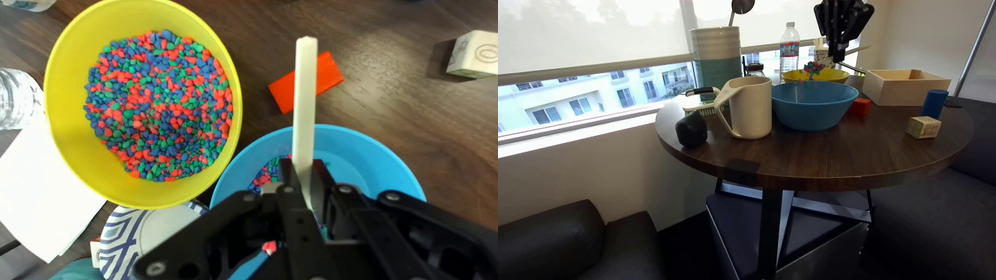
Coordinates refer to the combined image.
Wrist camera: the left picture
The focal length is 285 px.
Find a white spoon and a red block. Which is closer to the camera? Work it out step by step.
White spoon: at (305, 97), depth ~ 15.1 cm
Red block: at (329, 76), depth ~ 24.5 cm
Comparison: 15.1 < 24.5
Closer: white spoon
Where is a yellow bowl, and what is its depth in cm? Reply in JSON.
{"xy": [64, 89], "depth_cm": 25.7}
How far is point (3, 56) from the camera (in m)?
0.322
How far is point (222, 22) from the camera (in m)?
0.281
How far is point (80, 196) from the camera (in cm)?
32.4
